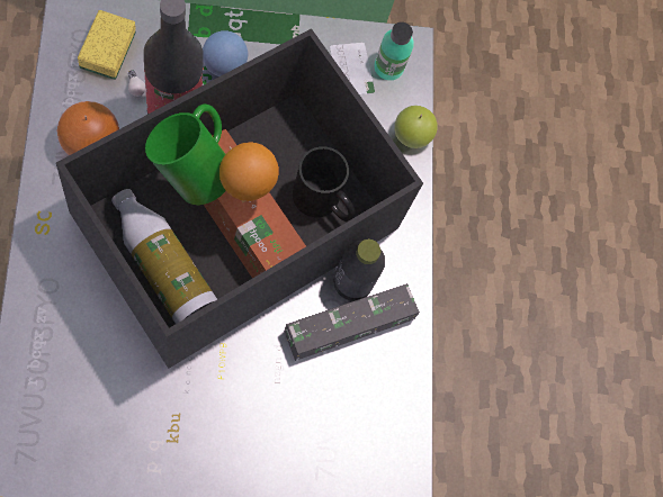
What depth does the camera see the bottle near 394,52 at? A rough figure will do.
Around 1.5 meters.
Depth of the spot at pixel 133,304 from the viewer? A rough figure will do.
It's roughly 1.4 meters from the lens.
How much farther off is the spot at pixel 576,115 than the bulb near 135,84? A rough figure will do.
That's about 0.9 meters.
Please determine how far apart the card near 355,65 and the spot at pixel 404,496 are. A rough figure will do.
It's about 0.6 meters.
Estimate depth: the card near 355,65. A rough figure will do.
Approximately 1.6 meters.
Give me the range from the camera to the spot at pixel 209,234. A rough figure will do.
Roughly 1.5 meters.
How far apart, point to point, are the bottle near 394,52 and the bulb near 135,84? A rough figure will do.
It comes to 0.4 meters.
Depth reading at the spot at pixel 245,137? A rough figure will do.
It's 1.5 meters away.
